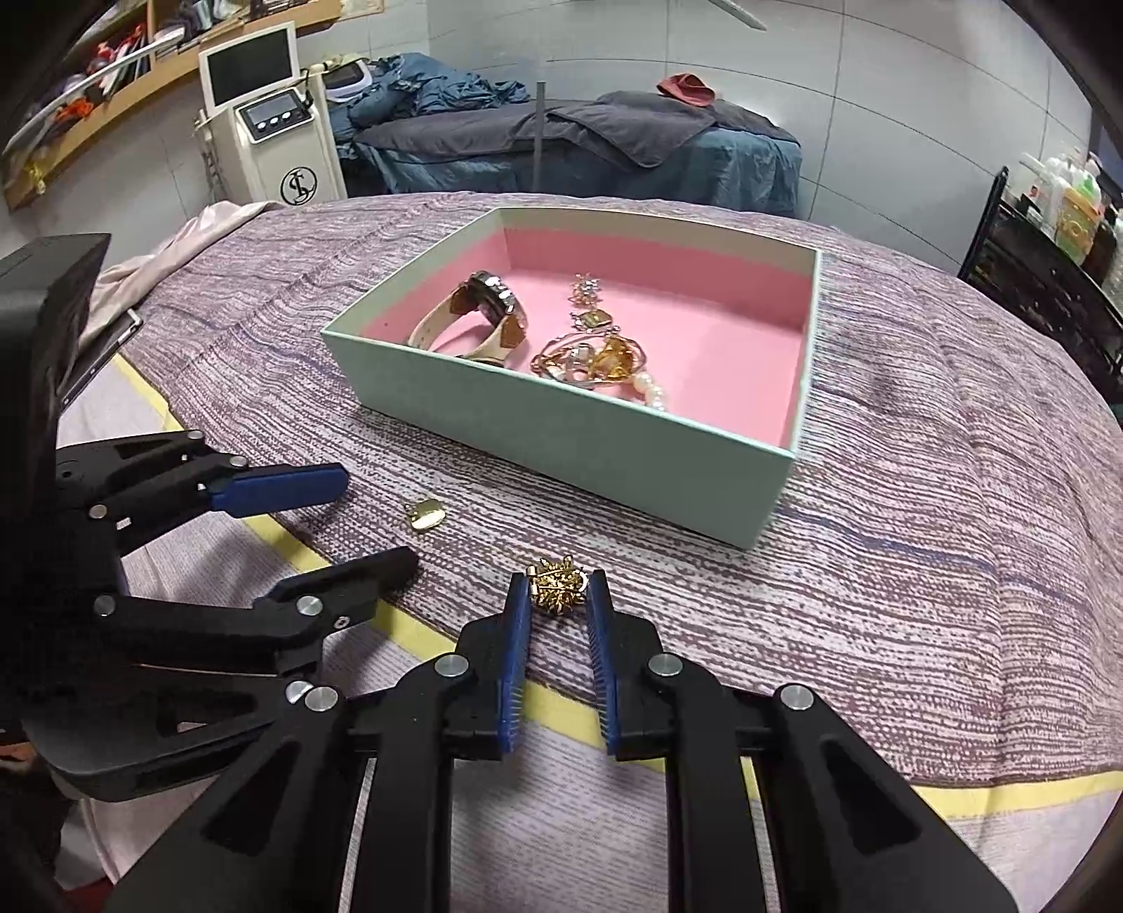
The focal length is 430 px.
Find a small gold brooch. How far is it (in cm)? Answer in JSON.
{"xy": [559, 584], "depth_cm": 12.5}
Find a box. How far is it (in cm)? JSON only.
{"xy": [719, 305], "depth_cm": 21.5}
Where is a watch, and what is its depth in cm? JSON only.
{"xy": [485, 293], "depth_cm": 19.4}
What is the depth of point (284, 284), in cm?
30.2
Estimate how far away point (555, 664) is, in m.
0.117
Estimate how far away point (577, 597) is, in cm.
12.5
